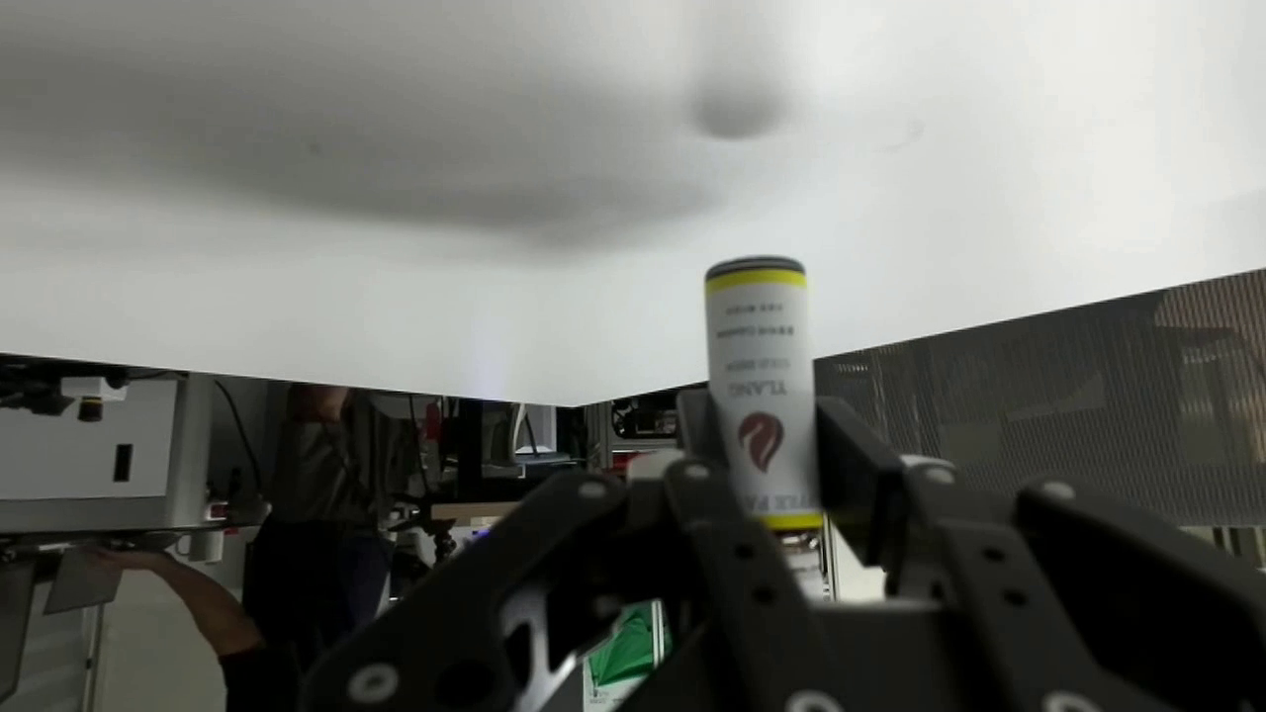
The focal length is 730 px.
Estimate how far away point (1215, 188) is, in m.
0.20
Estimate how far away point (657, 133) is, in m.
0.15
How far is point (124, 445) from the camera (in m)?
1.54
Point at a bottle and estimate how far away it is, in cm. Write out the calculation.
Pixel: (762, 397)
Opposite edges: (711, 399), (813, 392)
Size in pixels = √((813 − 711)² + (399 − 392)²) = 102 px
Real size ≈ 2.2 cm
Depth = focal length × real size ÷ size in pixels = 730 × 2.2 ÷ 102 = 15.7 cm
